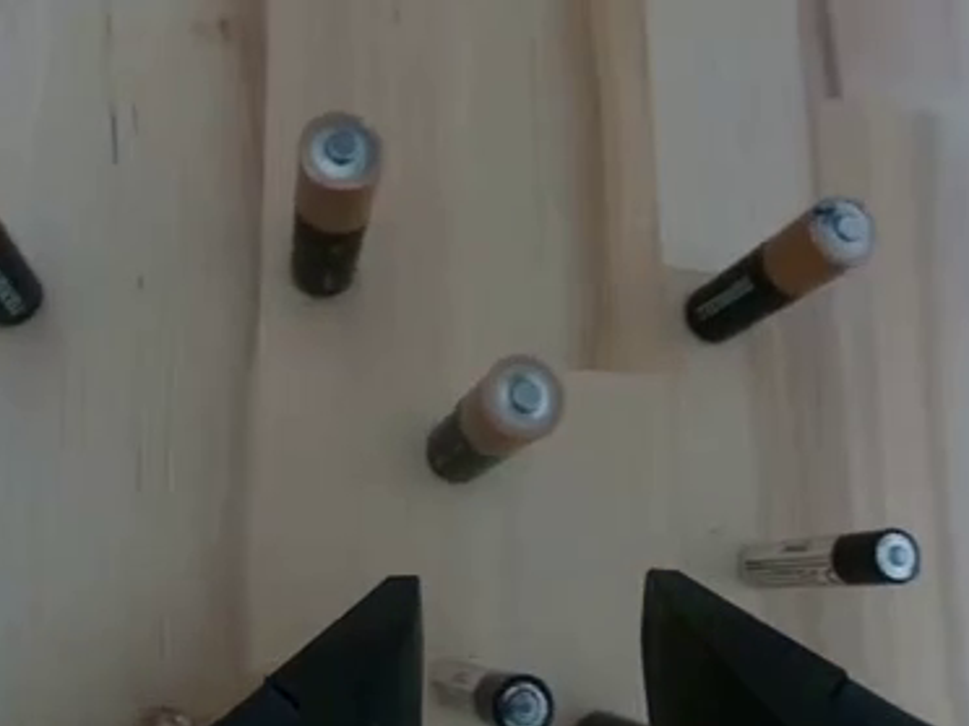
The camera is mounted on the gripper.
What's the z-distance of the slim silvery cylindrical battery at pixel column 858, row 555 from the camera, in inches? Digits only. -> 6.1
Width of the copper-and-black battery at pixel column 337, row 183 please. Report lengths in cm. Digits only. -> 1.3
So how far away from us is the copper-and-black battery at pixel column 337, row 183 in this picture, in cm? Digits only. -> 13.6
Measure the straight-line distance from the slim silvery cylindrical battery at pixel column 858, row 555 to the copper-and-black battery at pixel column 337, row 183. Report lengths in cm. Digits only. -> 11.3
